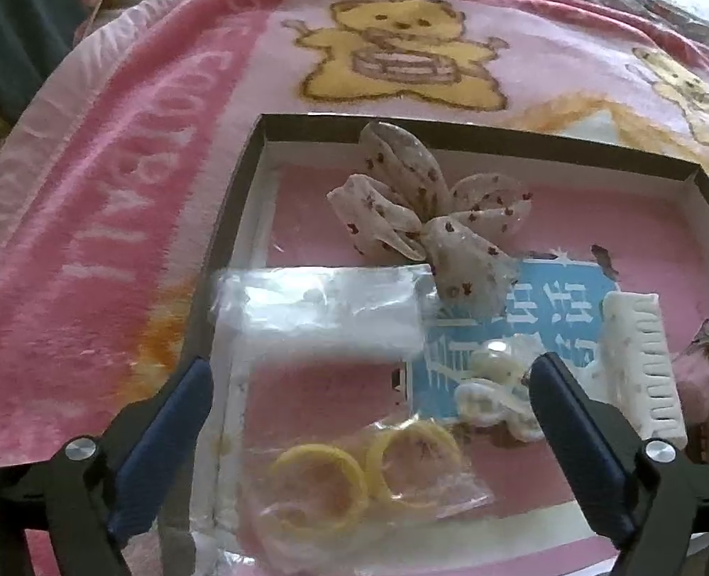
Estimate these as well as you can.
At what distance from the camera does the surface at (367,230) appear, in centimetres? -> 18.2
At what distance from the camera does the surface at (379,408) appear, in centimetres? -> 17.3
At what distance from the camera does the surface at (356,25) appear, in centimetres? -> 35.1
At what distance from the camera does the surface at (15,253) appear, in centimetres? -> 20.0
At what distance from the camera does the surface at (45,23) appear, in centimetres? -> 21.1
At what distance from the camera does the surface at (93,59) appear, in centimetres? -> 25.9
